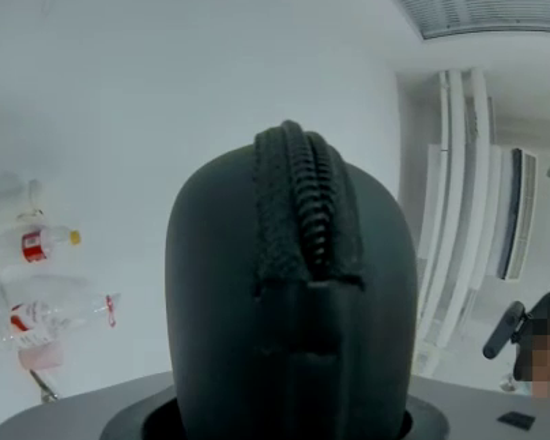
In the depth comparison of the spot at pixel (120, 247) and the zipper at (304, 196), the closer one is the zipper at (304, 196).
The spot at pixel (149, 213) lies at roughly 45.3 cm from the camera.
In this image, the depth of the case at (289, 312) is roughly 4.4 cm.
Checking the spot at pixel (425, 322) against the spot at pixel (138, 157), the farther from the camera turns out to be the spot at pixel (425, 322).
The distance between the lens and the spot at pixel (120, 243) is 41.3 cm.
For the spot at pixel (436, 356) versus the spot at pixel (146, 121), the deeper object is the spot at pixel (436, 356).
